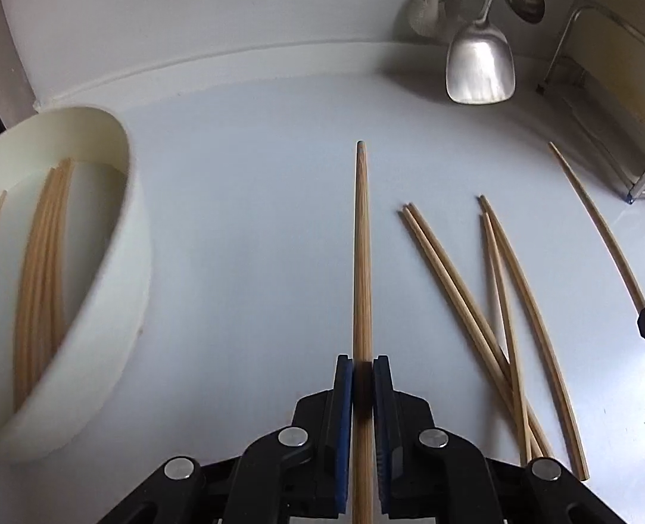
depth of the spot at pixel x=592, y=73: 13 in.
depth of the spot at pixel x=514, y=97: 15 in.
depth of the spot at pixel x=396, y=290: 9 in.
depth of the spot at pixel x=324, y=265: 10 in.
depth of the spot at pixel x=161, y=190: 11 in.
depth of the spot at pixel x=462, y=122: 14 in.
